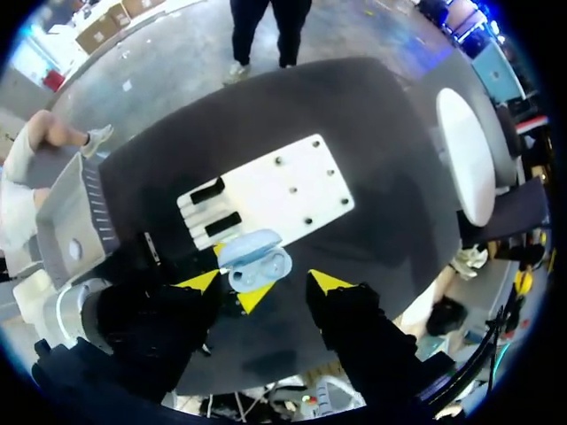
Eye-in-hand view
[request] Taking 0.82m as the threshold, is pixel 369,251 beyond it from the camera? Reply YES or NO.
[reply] NO
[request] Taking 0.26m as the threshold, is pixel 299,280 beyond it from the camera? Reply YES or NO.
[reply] YES
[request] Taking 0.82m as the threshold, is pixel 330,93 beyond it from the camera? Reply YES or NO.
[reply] NO
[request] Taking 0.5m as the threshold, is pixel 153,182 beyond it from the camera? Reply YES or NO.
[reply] NO
